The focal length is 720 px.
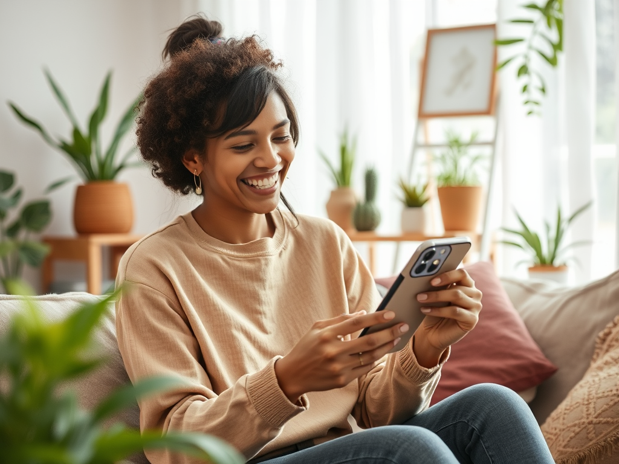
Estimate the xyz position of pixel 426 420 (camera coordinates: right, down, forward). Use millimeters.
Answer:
(216, 349, 1322)

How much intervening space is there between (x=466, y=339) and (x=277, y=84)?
2.91 feet

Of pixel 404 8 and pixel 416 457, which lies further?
pixel 404 8

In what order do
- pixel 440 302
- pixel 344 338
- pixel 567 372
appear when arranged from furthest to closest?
pixel 567 372 → pixel 344 338 → pixel 440 302

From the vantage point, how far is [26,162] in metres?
3.67

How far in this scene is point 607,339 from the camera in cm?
170

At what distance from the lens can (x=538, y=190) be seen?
311cm

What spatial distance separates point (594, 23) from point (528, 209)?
80 centimetres

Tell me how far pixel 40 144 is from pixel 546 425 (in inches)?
119

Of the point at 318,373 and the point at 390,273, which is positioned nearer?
the point at 318,373

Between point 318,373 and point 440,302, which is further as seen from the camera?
point 440,302

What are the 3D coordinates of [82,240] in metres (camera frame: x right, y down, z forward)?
(-1.10, 0.04, 3.47)

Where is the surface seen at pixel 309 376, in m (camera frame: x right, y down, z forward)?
(0.00, 0.21, 1.03)

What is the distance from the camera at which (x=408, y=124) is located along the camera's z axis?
3627 millimetres

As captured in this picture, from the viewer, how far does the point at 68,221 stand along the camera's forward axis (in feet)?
12.7

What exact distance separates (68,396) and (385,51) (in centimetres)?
343

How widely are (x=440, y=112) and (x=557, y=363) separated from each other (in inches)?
64.4

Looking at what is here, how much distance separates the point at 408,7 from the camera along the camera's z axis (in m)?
3.53

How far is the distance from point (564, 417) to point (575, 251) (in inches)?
59.8

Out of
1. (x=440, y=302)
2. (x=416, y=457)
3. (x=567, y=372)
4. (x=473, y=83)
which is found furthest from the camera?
(x=473, y=83)

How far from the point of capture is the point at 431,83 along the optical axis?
3.26 meters

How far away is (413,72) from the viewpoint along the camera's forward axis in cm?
363

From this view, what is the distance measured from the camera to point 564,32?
2.89 meters
